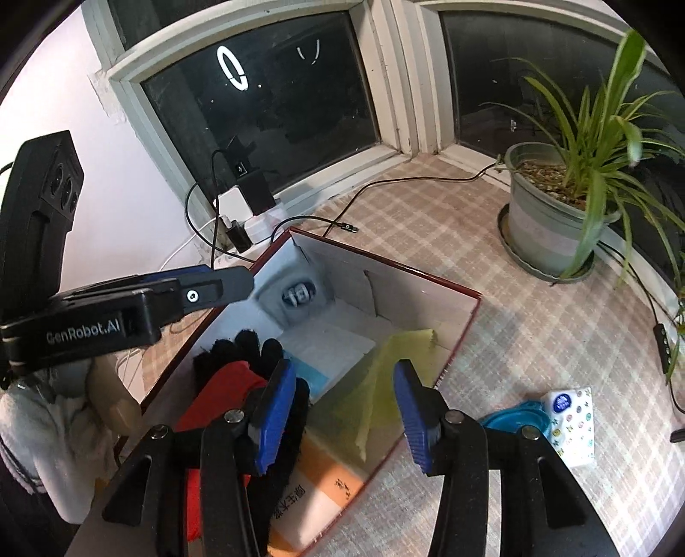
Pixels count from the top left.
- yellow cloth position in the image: x=385, y=386
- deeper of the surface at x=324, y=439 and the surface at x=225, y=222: the surface at x=225, y=222
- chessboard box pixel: chessboard box not visible
